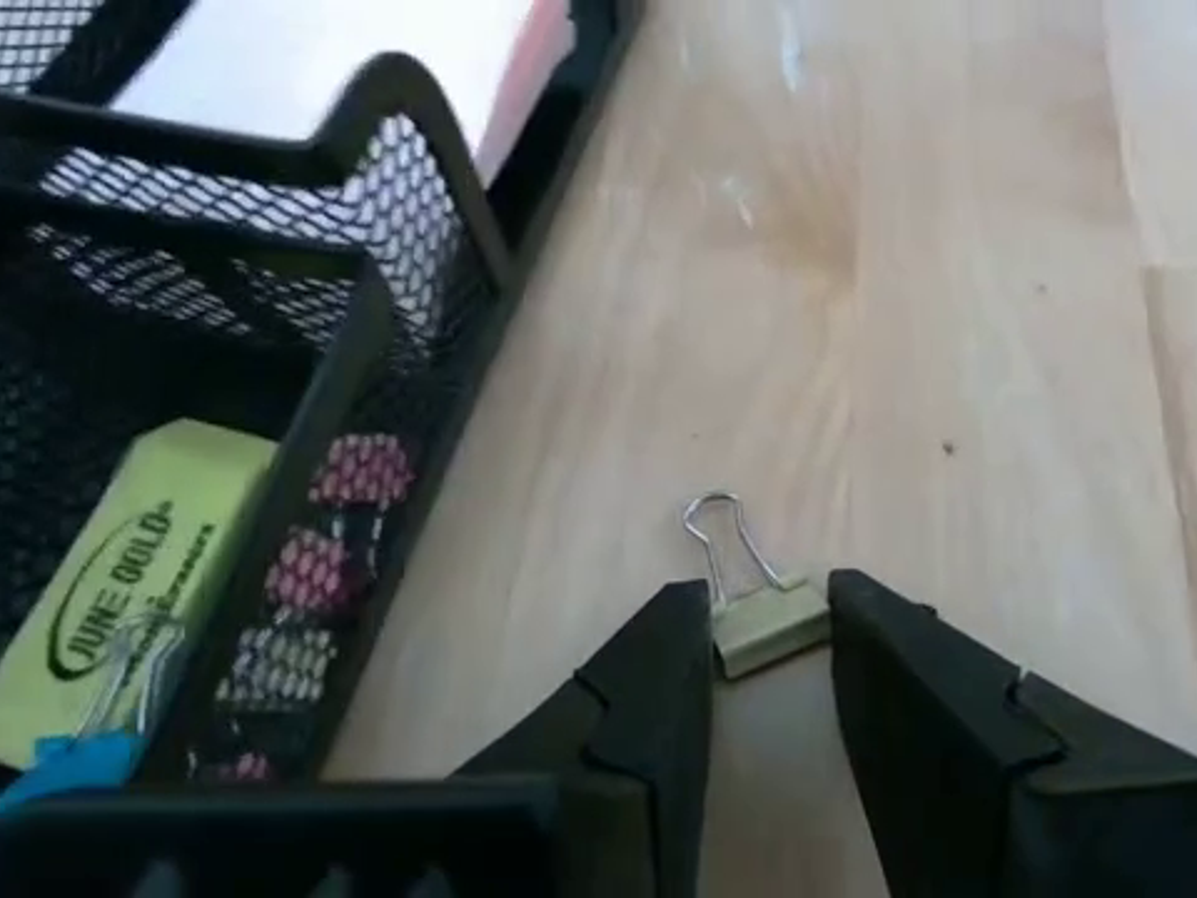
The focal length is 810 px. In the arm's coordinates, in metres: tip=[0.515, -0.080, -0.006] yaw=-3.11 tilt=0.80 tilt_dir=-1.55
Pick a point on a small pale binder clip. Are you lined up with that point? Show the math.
Small pale binder clip: pixel (764, 622)
Where the gripper would land, going straight down: (764, 599)
Error right in the picture: about 0.000 m
Error up in the picture: about -0.004 m
Picture right, in the arm's axes = (cos(yaw), sin(yaw)) = (cos(-3.11), sin(-3.11)) = (-1.000, -0.032)
Picture up, in the arm's axes = (-sin(yaw), cos(yaw)) = (0.032, -1.000)
Move = error right * picture right + error up * picture up = 0.000 * (-1.000, -0.032) + (-0.004) * (0.032, -1.000) = (0.000, 0.004) m
Target = tip + move = (0.515, -0.080) + (0.000, 0.004) = (0.515, -0.076) m
Length of the move = sqrt(0.000^2 + 0.004^2) = 0.004 m
Lined up (within 0.02 m)? 0.004 < 0.02, so yes
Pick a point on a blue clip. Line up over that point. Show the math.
Blue clip: pixel (88, 744)
Where the gripper would land, going straight down: (764, 599)
Error right in the picture: about -0.081 m
Error up in the picture: about -0.019 m
Picture right, in the arm's axes = (cos(yaw), sin(yaw)) = (cos(-3.11), sin(-3.11)) = (-1.000, -0.032)
Picture up, in the arm's axes = (-sin(yaw), cos(yaw)) = (0.032, -1.000)
Move = error right * picture right + error up * picture up = -0.081 * (-1.000, -0.032) + (-0.019) * (0.032, -1.000) = (0.080, 0.022) m
Target = tip + move = (0.515, -0.080) + (0.080, 0.022) = (0.595, -0.058) m
Length of the move = sqrt(0.080^2 + 0.022^2) = 0.083 m
Lined up to begin with (within 0.02 m)? 0.083 >= 0.02, so no
